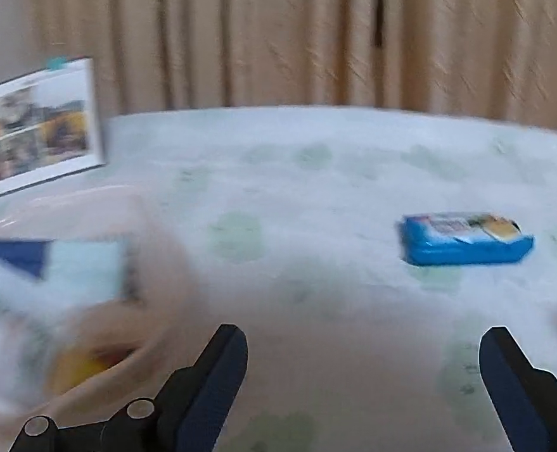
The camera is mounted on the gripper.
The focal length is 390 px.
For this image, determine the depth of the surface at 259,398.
approx. 18.8 cm
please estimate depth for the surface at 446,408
approx. 16.7 cm
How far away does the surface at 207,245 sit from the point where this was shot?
approx. 30.7 cm
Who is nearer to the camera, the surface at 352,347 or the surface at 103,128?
the surface at 352,347
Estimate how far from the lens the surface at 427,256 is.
approx. 25.5 cm
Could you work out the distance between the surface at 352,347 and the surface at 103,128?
approx. 49.9 cm
